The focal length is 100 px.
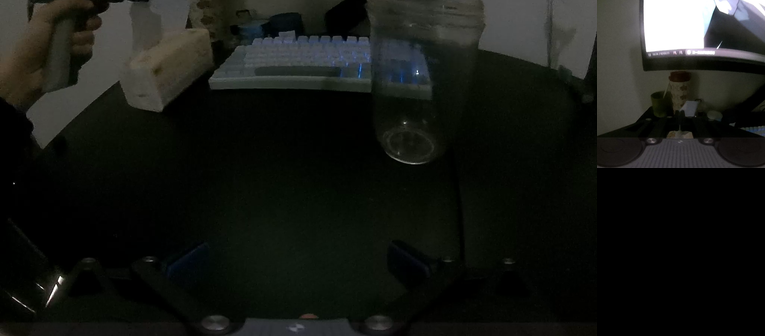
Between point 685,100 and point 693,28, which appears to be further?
point 685,100

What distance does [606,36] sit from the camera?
0.420 meters

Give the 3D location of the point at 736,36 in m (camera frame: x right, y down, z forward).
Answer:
(0.075, -0.065, 0.102)

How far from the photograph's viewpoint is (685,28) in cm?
11.0

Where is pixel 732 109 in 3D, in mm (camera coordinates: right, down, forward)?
(257, 120, 416)

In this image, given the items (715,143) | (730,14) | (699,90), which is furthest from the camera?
(699,90)

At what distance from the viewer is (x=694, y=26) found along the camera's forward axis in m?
0.107

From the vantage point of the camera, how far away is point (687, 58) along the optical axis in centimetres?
12.2

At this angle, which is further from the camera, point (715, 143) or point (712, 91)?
point (712, 91)

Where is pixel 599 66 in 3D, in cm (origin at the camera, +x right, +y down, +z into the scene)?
(-59.1, -13.8, 50.1)

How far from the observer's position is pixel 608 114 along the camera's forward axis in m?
0.652

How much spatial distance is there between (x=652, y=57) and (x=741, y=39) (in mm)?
128

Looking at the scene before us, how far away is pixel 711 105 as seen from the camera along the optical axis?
17.34 inches

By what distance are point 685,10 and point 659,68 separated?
0.091 metres

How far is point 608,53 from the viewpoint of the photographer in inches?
17.96

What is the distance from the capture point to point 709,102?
0.439m

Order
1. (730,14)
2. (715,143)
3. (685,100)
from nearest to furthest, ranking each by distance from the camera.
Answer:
(715,143) → (730,14) → (685,100)

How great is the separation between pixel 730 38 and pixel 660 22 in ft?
0.318

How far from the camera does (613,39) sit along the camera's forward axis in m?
0.419

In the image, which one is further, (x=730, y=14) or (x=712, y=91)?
(x=712, y=91)

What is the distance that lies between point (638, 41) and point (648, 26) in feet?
1.176

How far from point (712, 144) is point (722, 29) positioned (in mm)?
127

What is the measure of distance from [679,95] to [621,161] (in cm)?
33.6
